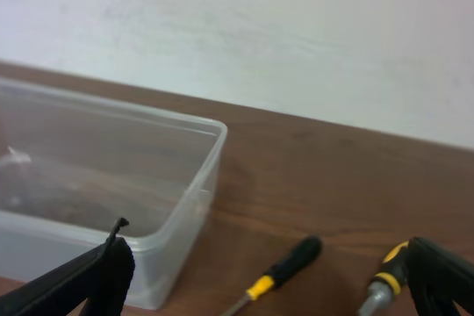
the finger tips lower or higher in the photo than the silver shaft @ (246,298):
higher
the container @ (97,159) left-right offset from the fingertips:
left 21.3 centimeters
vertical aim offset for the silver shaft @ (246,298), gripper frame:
down 14.9 centimeters
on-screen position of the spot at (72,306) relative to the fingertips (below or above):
below
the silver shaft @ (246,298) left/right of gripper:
left
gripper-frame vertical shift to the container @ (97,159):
down 7.9 centimeters
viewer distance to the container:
35.6 centimeters
